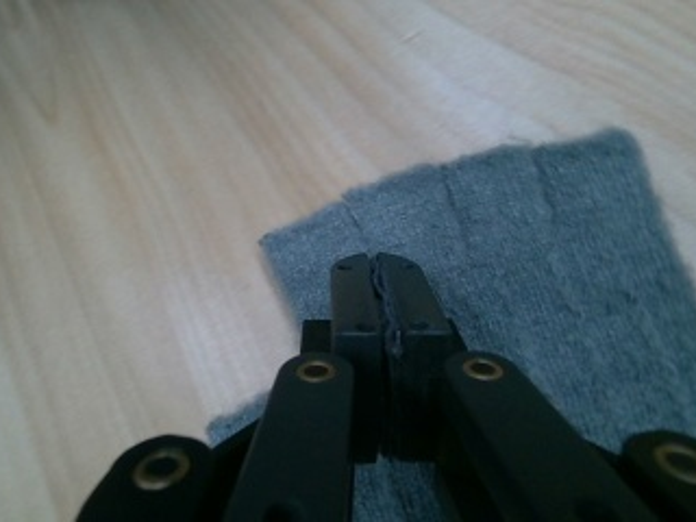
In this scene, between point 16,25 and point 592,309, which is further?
point 16,25

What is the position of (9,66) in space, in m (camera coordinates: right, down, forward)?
(-0.121, -0.069, 0.163)

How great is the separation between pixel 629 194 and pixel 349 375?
76 millimetres

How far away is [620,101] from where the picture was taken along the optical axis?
121mm

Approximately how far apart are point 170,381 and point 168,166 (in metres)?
0.063

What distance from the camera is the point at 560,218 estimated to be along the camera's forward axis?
0.096 m

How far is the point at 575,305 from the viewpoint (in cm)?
9.2

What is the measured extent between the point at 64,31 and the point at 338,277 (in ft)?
0.484

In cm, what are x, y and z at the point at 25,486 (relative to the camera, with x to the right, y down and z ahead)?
(-8.4, 5.8, 11.8)

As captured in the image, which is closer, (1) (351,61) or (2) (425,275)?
(2) (425,275)

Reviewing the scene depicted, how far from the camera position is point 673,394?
0.279 feet

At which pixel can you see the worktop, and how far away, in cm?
[90,196], 14.1 cm

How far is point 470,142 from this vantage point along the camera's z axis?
12.5cm

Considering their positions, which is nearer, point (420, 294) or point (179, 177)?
point (420, 294)

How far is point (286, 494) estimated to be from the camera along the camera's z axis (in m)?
0.049

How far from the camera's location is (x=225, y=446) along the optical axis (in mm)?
65

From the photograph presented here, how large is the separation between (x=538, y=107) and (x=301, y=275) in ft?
0.247

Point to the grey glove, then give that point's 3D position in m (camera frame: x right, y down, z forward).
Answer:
(544, 283), at (0.039, 0.004, 0.094)

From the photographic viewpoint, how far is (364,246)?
0.344 ft
